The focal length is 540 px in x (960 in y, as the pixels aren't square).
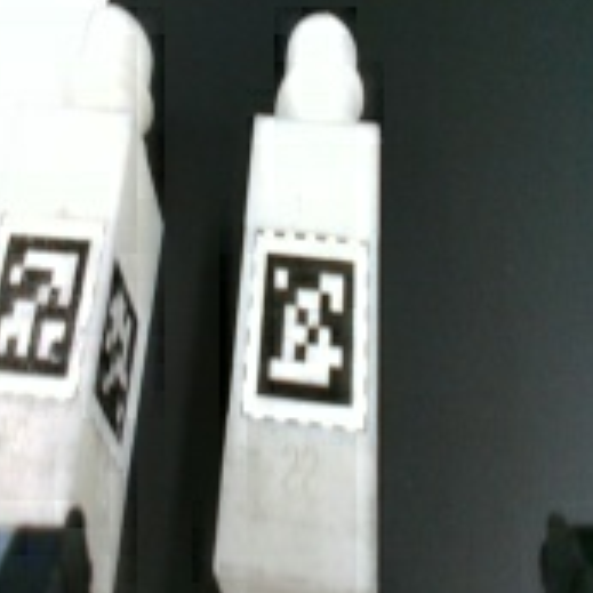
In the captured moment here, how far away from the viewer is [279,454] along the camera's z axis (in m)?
0.106

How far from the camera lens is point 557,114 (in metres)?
0.166

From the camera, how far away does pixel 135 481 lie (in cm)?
13.7

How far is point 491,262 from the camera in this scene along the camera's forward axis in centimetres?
15.2

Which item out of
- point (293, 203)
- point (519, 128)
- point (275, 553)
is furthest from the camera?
point (519, 128)

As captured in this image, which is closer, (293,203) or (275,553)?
(275,553)

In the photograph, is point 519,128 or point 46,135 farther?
point 519,128

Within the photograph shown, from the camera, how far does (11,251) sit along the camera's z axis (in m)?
0.122

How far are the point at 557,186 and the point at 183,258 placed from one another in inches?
4.26

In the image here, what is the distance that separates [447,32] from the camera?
0.176 m

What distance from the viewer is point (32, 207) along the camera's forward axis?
12.5cm

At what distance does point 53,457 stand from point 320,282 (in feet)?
0.191

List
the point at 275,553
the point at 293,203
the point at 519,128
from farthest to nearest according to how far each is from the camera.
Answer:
1. the point at 519,128
2. the point at 293,203
3. the point at 275,553

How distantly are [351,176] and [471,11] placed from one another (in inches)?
3.14

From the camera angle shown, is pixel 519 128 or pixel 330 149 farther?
pixel 519 128

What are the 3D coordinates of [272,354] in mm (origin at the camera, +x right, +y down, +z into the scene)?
(-5, 7, 112)

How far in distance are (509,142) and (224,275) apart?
0.087 metres

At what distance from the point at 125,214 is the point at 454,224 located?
9.0cm

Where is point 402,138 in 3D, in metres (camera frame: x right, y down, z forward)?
(0.032, -0.027, 0.165)

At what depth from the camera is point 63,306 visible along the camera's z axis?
118mm

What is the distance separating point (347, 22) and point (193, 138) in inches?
2.19

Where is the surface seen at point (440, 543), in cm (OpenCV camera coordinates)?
(3.4, 3.3, 13.1)

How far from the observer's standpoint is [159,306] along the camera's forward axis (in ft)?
0.495
